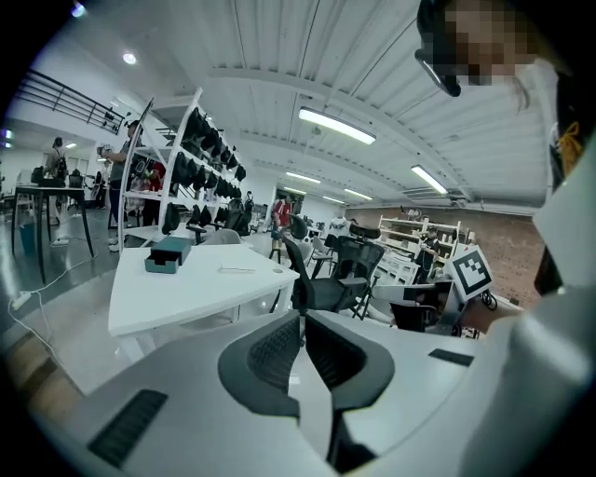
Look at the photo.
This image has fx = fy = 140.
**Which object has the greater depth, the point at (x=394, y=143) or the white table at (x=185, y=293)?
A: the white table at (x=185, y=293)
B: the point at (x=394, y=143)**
B

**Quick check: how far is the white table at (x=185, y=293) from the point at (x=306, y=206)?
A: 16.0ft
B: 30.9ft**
A

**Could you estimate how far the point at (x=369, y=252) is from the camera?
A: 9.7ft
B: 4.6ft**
B

